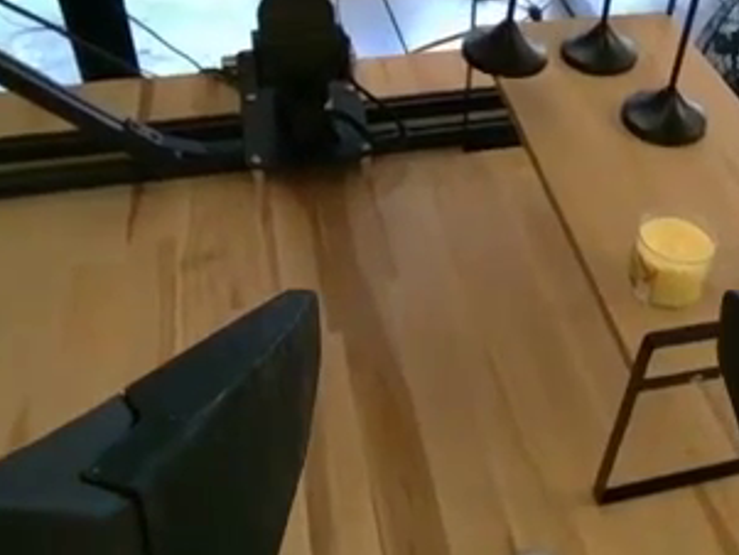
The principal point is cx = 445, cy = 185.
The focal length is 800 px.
I need the 3D location of the yellow jar candle in the camera's coordinate frame (x right, y down, z forward). What is it in inches?
(5.1, 1.8, 19.2)
